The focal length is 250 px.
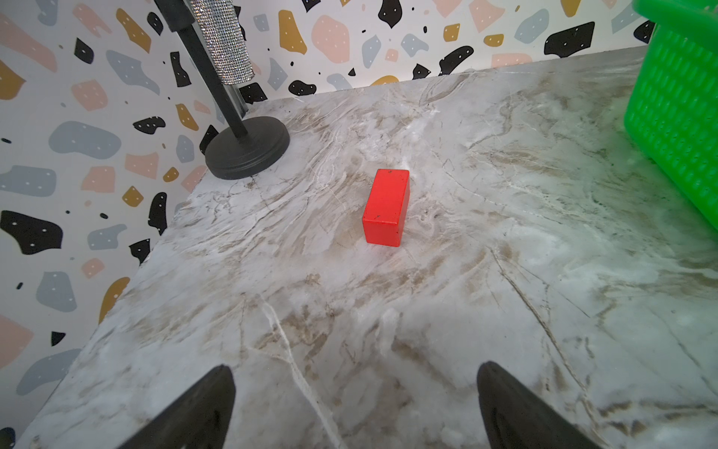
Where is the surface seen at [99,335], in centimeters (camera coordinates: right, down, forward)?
(-21.0, 7.8, 20.7)

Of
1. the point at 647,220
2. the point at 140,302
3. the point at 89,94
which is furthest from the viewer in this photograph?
the point at 89,94

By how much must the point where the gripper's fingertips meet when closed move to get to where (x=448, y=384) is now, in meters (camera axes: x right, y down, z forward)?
(0.054, 0.030, 0.049)

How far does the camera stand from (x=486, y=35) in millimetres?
346

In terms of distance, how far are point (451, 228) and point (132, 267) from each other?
1.184 feet

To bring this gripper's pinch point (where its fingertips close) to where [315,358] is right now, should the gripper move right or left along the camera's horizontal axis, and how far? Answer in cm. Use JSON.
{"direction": "left", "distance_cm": 2.6}

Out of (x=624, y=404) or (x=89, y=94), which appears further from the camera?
(x=89, y=94)

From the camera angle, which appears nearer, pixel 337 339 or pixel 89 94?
pixel 337 339

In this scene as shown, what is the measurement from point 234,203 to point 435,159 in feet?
0.72

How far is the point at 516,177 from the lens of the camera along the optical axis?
0.741ft

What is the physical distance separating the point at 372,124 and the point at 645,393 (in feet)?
1.01

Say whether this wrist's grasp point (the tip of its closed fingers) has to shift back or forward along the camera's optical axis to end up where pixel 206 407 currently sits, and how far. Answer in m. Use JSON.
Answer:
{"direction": "back", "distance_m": 0.018}

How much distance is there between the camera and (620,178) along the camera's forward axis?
20.4cm

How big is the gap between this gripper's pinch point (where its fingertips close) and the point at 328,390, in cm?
7.2

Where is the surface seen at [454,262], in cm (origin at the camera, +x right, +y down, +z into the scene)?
(7.4, 2.0, 18.9)

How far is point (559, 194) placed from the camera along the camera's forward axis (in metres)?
0.21

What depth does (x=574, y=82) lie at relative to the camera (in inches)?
11.54

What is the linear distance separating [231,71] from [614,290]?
38.4 centimetres

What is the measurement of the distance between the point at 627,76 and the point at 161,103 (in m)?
0.57

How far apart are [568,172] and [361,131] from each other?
0.704 feet

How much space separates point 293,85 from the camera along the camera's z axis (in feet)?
1.38

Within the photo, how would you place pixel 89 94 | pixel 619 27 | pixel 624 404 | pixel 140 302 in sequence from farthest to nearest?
pixel 619 27
pixel 89 94
pixel 140 302
pixel 624 404

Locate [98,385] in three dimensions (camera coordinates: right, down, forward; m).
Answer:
(-0.185, 0.102, 0.181)

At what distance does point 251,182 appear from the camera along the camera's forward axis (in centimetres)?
29.6

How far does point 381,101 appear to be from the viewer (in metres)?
0.35

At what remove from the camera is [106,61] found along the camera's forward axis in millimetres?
283
